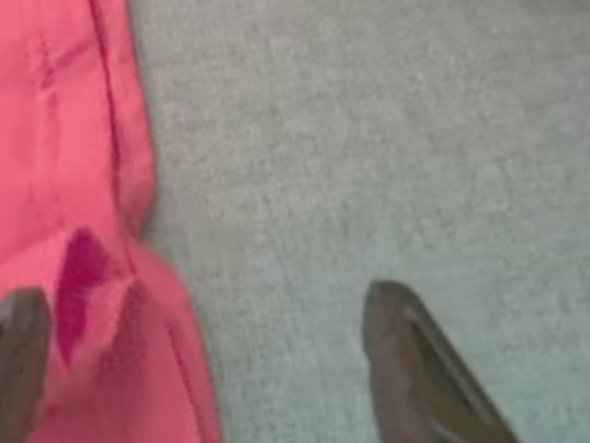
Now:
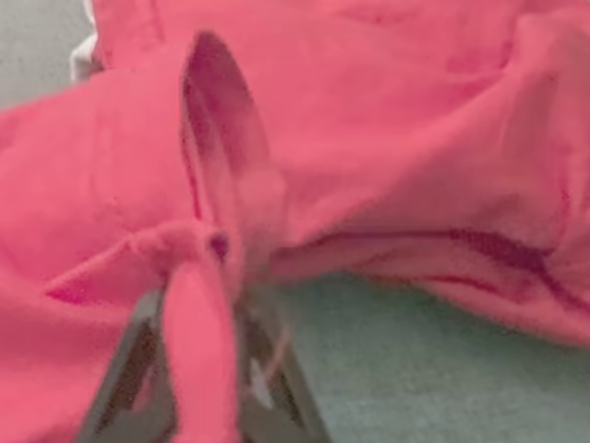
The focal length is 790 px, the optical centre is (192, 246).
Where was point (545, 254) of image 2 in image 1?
out of view
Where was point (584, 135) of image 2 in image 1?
out of view
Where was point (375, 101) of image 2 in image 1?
out of view
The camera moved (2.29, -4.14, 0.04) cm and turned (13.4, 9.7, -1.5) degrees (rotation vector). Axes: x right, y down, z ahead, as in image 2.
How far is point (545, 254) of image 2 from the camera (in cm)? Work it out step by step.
In image 1: out of view, so can't triangulate
Depth by eye ≈ 18.2 cm
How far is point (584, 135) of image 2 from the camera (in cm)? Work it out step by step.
In image 1: out of view, so can't triangulate
Depth by eye ≈ 18.0 cm
